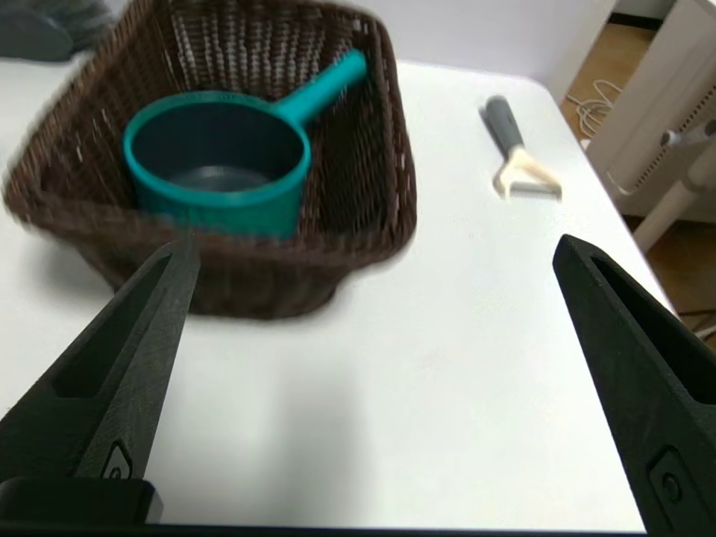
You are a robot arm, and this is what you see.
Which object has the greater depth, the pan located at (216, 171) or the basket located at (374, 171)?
The pan
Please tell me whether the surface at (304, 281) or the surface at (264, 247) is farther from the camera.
The surface at (304, 281)
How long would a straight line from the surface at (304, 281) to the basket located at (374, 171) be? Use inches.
3.5 in
